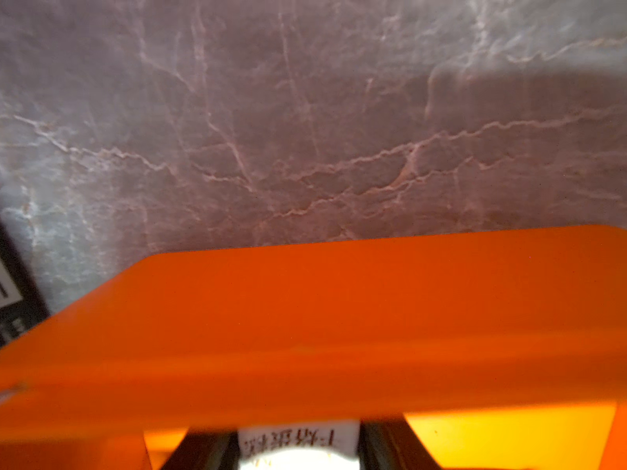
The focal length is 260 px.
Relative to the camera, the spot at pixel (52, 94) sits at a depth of 7.3cm.
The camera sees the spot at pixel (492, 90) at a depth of 8.0cm.
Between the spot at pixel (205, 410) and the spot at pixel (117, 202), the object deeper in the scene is the spot at pixel (117, 202).
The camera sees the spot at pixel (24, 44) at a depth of 7.0cm.
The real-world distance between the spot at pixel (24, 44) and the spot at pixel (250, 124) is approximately 6.7cm.
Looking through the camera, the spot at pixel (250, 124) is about 7.9cm away.
